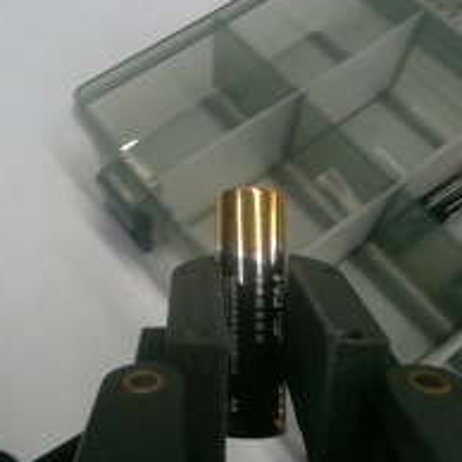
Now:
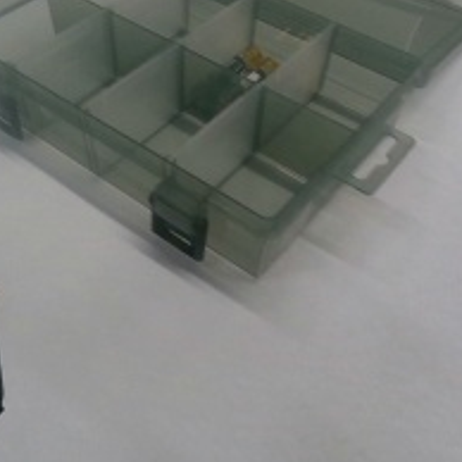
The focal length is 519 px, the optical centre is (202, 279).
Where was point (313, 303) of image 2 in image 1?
out of view
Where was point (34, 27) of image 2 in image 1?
[188, 75]
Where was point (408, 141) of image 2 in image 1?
out of view
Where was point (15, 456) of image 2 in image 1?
out of view
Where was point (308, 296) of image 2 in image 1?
out of view
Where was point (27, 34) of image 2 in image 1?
[177, 84]
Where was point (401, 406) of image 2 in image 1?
out of view
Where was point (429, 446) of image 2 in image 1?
out of view
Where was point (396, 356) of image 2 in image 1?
out of view
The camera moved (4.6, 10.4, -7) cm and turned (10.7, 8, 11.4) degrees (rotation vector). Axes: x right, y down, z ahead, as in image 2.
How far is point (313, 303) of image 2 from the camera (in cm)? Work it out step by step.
In image 1: out of view, so can't triangulate
Depth by eye ≈ 21.6 cm
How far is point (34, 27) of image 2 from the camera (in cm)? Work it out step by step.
In image 1: (188, 75)
Lens distortion: small
Corrected for the turn = (188, 75) rotated by (-10.7, -8, -11.4) degrees = (88, 191)
Shift in y = 191 − 27 = 164 px
Pixels from centre = 191 − 279 = -88 px
Depth = (focal length × move down − pixels from centre × move ahead) / shift = (519 × 10.4 − (-88) × (-7)) / 164 = (5397.6 − 616) / 164 = 4781.6 / 164 = 29.2 cm
